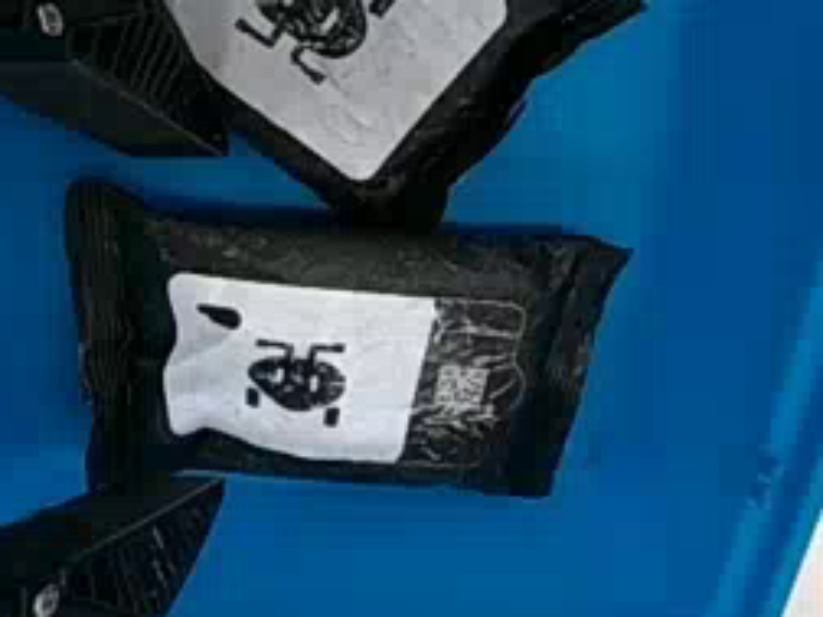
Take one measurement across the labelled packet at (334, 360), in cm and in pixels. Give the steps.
Real size: about 13.9 cm
Edge pixels: (79, 332), (582, 389)
Apparent size = sqrt((582 - 79)^2 + (389 - 332)^2) = 506 px
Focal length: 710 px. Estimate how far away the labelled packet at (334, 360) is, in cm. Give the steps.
Distance = focal length * real size / apparent size = 710 * 13.9 / 506 = 19.5 cm
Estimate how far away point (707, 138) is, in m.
0.186
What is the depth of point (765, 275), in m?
0.169
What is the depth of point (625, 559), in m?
0.214
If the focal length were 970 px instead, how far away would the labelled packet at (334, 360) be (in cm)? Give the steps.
Distance = focal length * real size / apparent size = 970 * 13.9 / 506 = 26.6 cm
